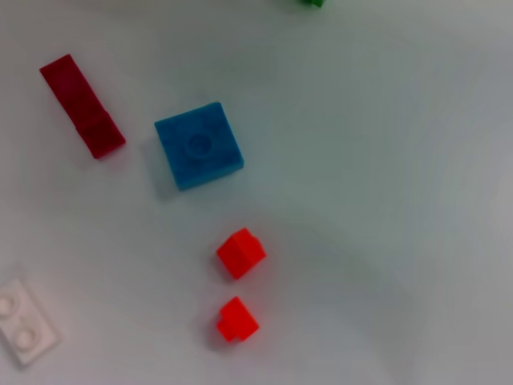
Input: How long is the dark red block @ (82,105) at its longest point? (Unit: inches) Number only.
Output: 2.0
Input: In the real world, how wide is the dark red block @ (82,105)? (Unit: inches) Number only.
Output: 0.6
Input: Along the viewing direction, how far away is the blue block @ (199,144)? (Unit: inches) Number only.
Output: 8.8
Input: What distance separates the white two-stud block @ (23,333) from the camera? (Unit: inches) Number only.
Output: 7.8
